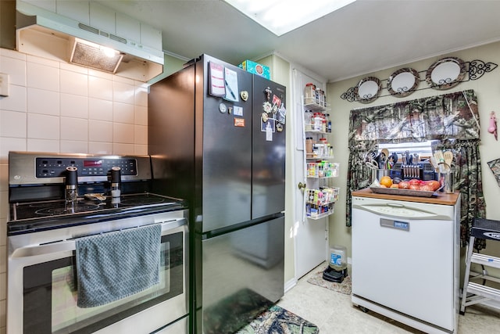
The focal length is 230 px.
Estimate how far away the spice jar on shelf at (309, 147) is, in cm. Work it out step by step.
Edge pixels: (309, 137), (309, 154)
True span ≈ 18.9 cm
Span in pixels = 154 - 137 = 17 px
Distance from the camera = focal length × true span / span in pixels = 230 × 18.9 / 17 = 255.7 cm
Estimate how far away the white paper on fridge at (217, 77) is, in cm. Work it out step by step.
Edge pixels: (216, 63), (217, 97)
True span ≈ 21.5 cm
Span in pixels = √((217 - 216)² + (97 - 63)²) = 34 px
Distance from the camera = focal length × true span / span in pixels = 230 × 21.5 / 34 = 145.4 cm
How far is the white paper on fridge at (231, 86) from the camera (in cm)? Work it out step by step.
Edge pixels: (231, 69), (231, 101)
True span ≈ 21.4 cm
Span in pixels = 101 - 69 = 32 px
Distance from the camera = focal length × true span / span in pixels = 230 × 21.4 / 32 = 153.8 cm
